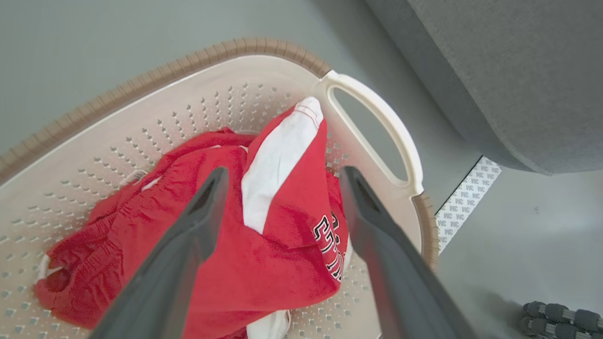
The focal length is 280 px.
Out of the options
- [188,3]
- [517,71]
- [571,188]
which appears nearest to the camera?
[517,71]

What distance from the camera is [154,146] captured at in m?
0.219

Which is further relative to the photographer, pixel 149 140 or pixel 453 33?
pixel 453 33

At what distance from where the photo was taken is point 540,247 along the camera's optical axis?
1.485 ft

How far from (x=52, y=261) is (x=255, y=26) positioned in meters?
0.341

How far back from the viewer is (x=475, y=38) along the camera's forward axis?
0.266 m

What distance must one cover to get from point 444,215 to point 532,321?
18.7 centimetres

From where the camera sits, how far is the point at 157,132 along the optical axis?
0.207 metres

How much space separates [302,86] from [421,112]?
0.282 meters

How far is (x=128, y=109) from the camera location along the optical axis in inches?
6.56

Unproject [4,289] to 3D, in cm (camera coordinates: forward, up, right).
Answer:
(18.1, -9.0, -21.9)

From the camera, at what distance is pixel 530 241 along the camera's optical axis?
1.476 feet

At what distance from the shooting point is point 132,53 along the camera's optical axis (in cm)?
30.4

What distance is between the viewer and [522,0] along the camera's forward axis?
22.5 cm

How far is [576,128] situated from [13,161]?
417mm

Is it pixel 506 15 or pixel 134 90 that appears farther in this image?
pixel 506 15

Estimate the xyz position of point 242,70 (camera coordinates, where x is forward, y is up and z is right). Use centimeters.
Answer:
(19.7, 7.1, -4.2)

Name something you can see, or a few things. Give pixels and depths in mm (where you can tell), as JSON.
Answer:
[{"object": "basket", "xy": [85, 155], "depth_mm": 170}, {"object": "clothing", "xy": [234, 270]}]
